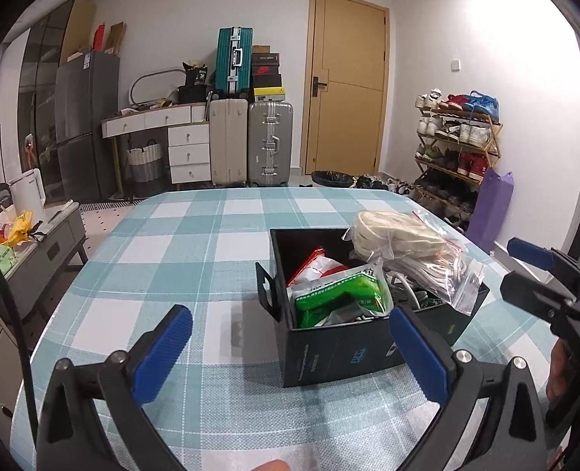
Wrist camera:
estimated depth of the surface at (x=192, y=298) (millimeters) = 228
the surface at (x=465, y=316) observed depth (millimeters) = 152
the surface at (x=405, y=58) ↔ the surface at (x=410, y=92) distance (millimeters) = 430
farther item, the surface at (x=249, y=281) vs the surface at (x=469, y=101) = surface at (x=469, y=101)
